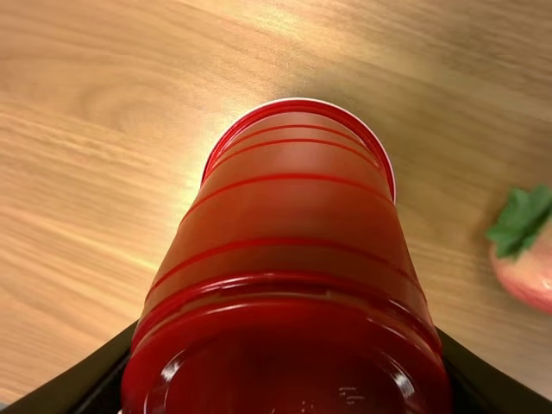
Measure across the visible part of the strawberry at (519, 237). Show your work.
True size: about 5.1 cm
Edge pixels: (519, 189), (519, 297)
Apparent size = 297 - 189 = 108 px
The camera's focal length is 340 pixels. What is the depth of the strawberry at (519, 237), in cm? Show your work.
Depth = focal length * true size / apparent size = 340 * 5.1 / 108 = 16.1 cm
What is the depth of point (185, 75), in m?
0.185
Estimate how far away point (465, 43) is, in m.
0.163
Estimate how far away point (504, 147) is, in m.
0.174
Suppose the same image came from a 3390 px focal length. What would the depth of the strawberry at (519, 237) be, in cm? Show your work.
Depth = focal length * true size / apparent size = 3390 * 5.1 / 108 = 160.1 cm
